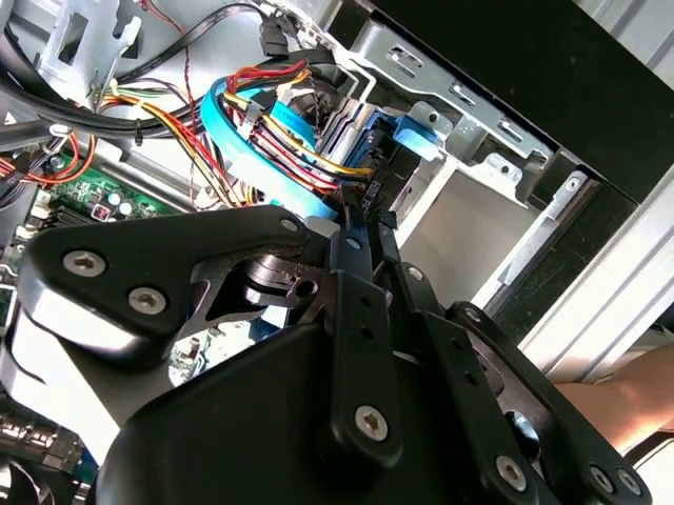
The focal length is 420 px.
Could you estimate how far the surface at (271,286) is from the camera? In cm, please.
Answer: It's about 10.9 cm away.
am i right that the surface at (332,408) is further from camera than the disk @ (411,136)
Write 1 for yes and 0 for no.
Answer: 0
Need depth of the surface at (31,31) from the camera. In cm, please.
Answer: It's 25.7 cm away.
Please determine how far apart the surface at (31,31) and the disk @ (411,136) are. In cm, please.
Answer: Just about 25.9 cm.
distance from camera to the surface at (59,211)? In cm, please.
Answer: About 28.8 cm.
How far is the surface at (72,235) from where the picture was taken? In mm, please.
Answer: Maybe 73 mm.
